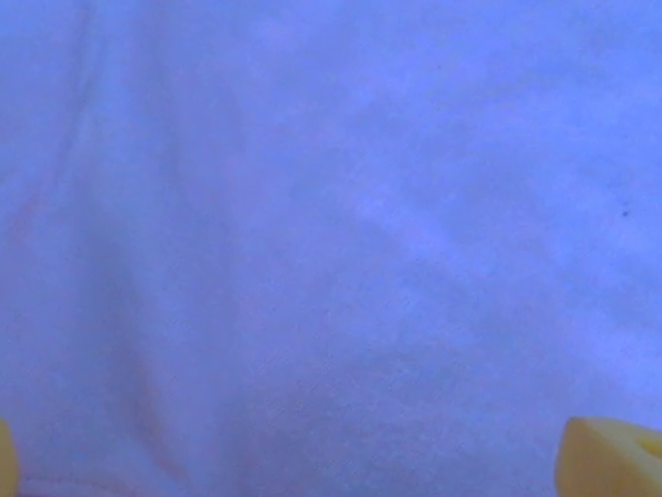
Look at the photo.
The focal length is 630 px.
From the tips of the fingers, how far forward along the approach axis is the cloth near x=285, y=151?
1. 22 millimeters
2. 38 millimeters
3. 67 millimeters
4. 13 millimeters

3

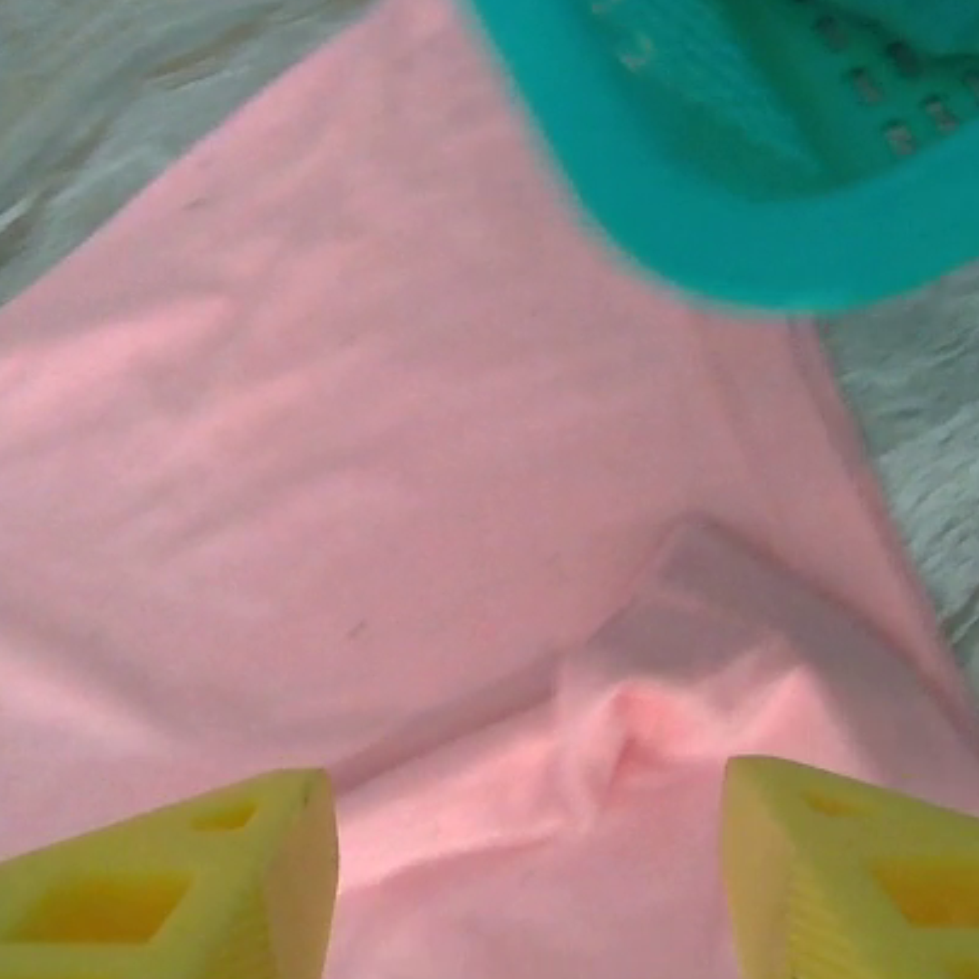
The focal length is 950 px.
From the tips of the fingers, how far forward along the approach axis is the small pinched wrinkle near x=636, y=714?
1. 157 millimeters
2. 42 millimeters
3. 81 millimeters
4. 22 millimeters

3

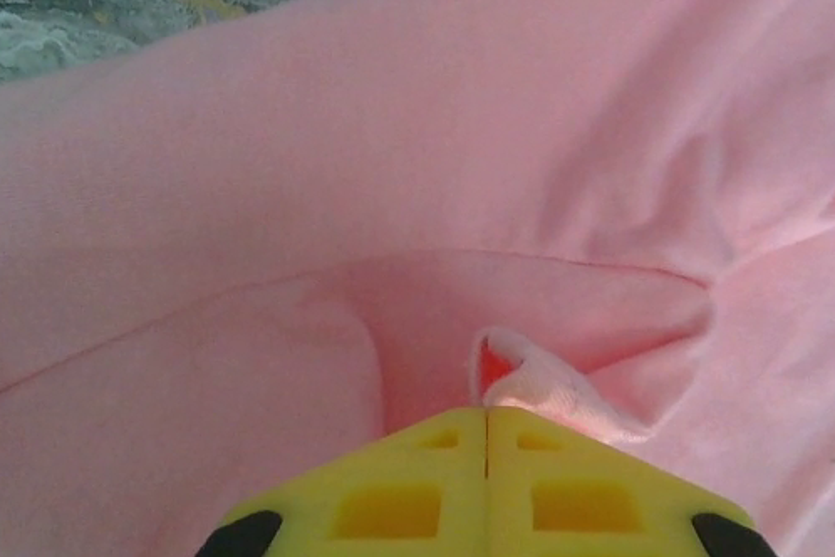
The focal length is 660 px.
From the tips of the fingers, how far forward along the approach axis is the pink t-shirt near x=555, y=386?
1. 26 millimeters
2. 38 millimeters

1

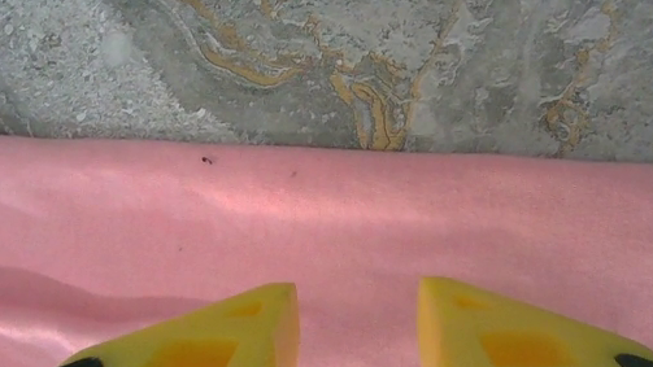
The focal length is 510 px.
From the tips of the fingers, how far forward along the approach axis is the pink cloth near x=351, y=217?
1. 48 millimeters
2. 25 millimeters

1

